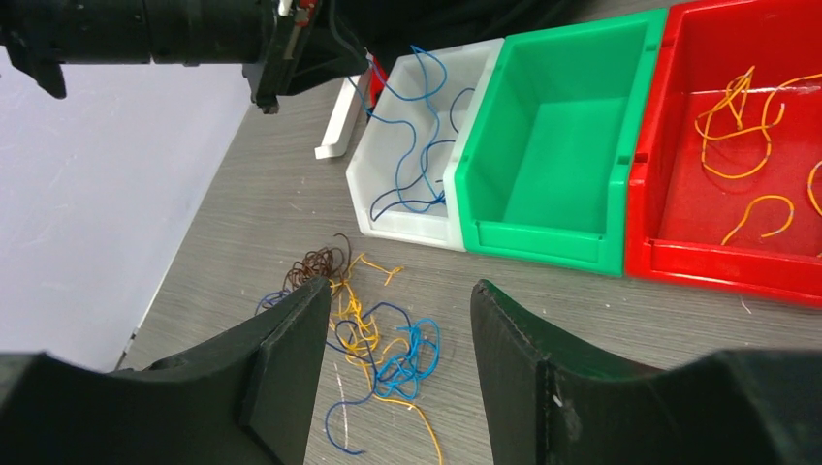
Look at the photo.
**Question:** Horizontal centring check: should the green bin at pixel 543,170 move left or right, with the camera held still?
**Answer:** left

**Question:** From the white plastic bin at pixel 429,228, in which camera directions and by how much does the green bin at pixel 543,170 lie? Left/right, up/down, forward/back please. Measure in metres. Positive means right and down and forward.
**Answer:** 0.101, -0.052, 0.007

